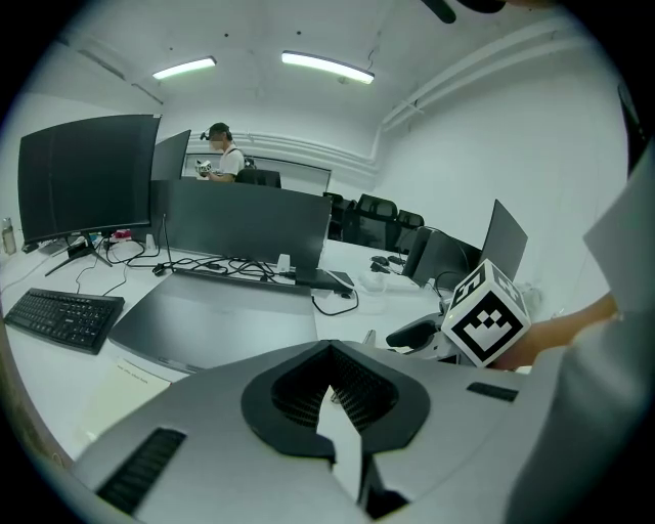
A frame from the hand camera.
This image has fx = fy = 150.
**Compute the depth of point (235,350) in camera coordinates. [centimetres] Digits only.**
18.9

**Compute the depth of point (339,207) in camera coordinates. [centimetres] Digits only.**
206.7

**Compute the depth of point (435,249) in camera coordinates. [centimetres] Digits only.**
54.7

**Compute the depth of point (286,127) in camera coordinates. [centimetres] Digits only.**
237.2

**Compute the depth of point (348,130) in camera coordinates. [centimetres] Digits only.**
248.8

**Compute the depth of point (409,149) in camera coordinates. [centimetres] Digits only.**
210.2

